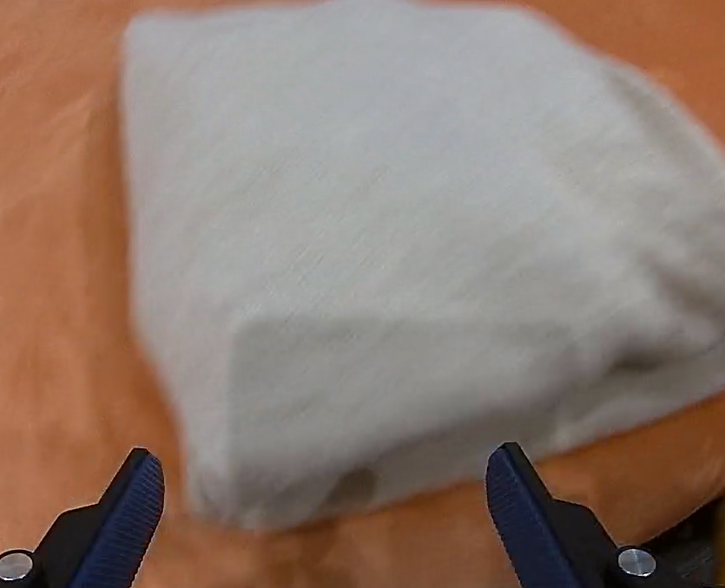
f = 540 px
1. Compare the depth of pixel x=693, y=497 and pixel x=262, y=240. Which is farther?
pixel x=693, y=497
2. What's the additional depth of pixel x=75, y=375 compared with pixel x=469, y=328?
around 4.2 cm
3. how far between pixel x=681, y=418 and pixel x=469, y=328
around 13.0 cm
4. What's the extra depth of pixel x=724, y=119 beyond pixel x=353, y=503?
around 16.8 cm
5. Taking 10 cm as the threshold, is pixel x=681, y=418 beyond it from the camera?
yep
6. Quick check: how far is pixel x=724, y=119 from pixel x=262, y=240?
around 38.4 cm
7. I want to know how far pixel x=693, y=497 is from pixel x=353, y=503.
around 14.7 cm
